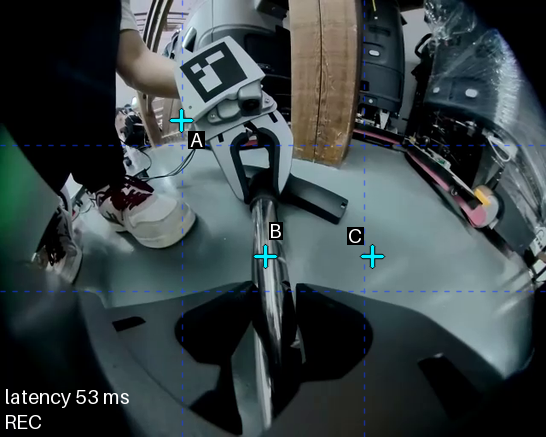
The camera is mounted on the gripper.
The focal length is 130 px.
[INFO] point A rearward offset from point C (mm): 683
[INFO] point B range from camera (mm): 111
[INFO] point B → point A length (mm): 1425
